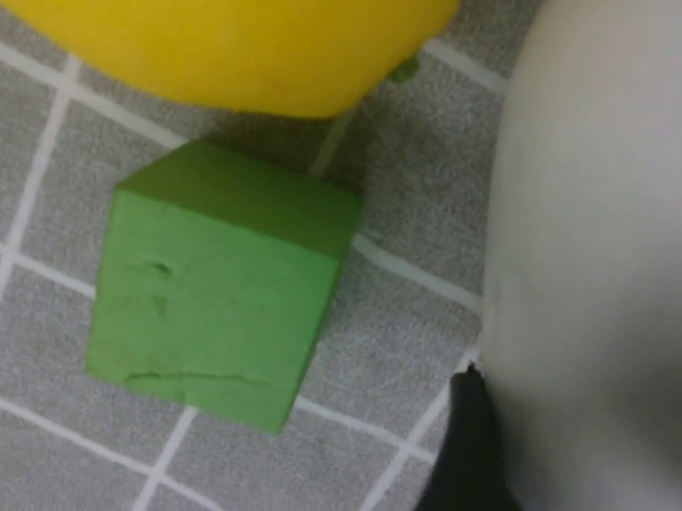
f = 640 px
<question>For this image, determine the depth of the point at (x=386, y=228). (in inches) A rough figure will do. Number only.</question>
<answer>5</answer>
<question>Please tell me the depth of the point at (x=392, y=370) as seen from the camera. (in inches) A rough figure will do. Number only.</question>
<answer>6</answer>
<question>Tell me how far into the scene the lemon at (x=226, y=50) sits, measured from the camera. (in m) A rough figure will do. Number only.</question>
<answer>0.08</answer>
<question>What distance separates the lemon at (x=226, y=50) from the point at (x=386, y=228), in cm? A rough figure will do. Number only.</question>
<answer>6</answer>
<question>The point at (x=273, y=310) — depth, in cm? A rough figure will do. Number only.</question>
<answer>10</answer>
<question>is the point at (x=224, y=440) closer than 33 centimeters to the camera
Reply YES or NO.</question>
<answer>YES.</answer>
